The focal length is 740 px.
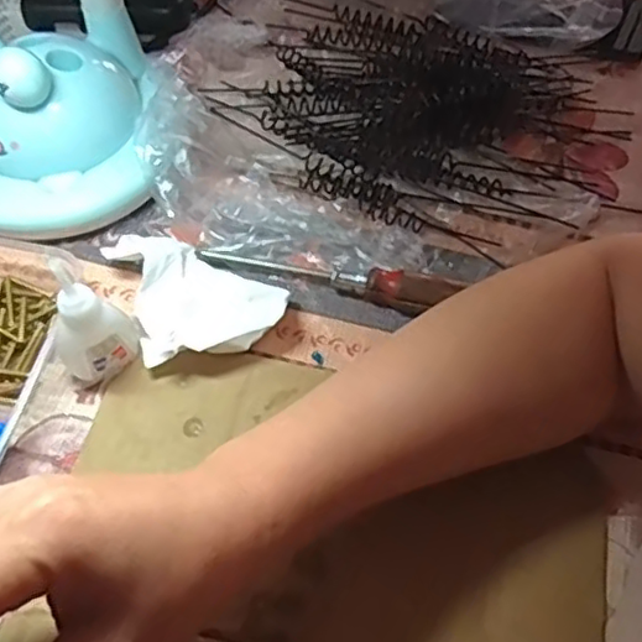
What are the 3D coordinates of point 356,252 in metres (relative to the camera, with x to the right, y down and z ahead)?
(0.020, -0.038, 0.410)

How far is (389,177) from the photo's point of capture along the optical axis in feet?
1.429

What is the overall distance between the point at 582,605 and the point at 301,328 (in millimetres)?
185

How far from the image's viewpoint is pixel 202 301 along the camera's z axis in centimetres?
37.1

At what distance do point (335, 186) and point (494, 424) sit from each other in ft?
0.617

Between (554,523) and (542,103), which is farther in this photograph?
(542,103)

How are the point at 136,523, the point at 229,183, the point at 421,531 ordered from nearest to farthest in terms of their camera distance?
1. the point at 136,523
2. the point at 421,531
3. the point at 229,183

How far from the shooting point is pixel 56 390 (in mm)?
382

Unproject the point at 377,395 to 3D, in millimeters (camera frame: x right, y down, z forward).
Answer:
(23, 29, 295)

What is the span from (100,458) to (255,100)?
23.5cm

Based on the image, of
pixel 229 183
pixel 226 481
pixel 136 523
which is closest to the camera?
pixel 136 523

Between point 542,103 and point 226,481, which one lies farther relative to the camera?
point 542,103

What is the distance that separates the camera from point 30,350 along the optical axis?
0.380 m

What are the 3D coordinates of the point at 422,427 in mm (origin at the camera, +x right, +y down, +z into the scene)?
(40, 42, 296)

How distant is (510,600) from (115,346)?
0.215m

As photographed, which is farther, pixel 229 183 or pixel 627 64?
pixel 627 64

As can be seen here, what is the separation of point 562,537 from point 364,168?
9.03 inches

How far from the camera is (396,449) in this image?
0.293 meters

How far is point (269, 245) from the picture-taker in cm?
41.7

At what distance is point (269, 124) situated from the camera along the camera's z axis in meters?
0.455

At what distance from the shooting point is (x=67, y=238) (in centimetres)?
42.0

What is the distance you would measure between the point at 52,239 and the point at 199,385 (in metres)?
0.125

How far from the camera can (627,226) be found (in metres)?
0.431
